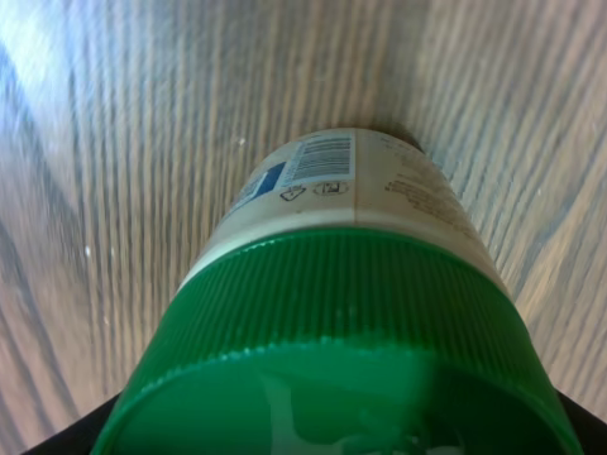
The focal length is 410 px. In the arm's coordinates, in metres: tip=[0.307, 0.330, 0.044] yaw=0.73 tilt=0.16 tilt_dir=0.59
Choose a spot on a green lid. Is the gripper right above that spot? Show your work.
Green lid: pixel (342, 343)
Where the gripper would land: (325, 264)
Gap right in the picture ≈ -0.006 m, ignoring height (the point only appears right of the landing spot because of the viewpoint)
Gap up in the picture ≈ 0.040 m, ignoring height (the point only appears below the landing spot because of the viewpoint)
Picture right, in the arm's axes = (cos(yaw), sin(yaw)) = (cos(0.73), sin(0.73)) = (0.745, 0.667)
Picture up, in the arm's axes = (-sin(yaw), cos(yaw)) = (-0.667, 0.745)
Move = gap right × picture right + gap up × picture up = -0.006 × (0.745, 0.667) + 0.040 × (-0.667, 0.745) = (-0.031, 0.026) m
New position = tip + move = (0.307, 0.330) + (-0.031, 0.026) = (0.276, 0.356) m
Distance to move = √((-0.031)² + 0.026²) = 0.040 m
Lined up (within 0.02 m)? 0.040 ≥ 0.02, so no
